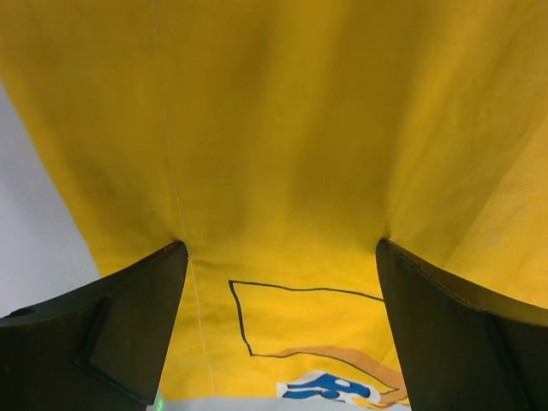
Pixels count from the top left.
(1) For the surface at 524,261 and the surface at 68,171, whose distance to the camera is larger?
Solution: the surface at 524,261
(2) Is the surface at 445,333 nearer the camera than the surface at 217,169, or is it the reverse?
Solution: the surface at 445,333
(3) Report the depth value at the surface at 259,235. [centimetres]
Solution: 13.7 centimeters
(4) Kindly provide the distance between the surface at 155,140 and the surface at 524,261. [centimetres]
Solution: 15.1 centimeters
(5) What's the depth to the surface at 155,140? [centimetres]
Solution: 10.5 centimeters
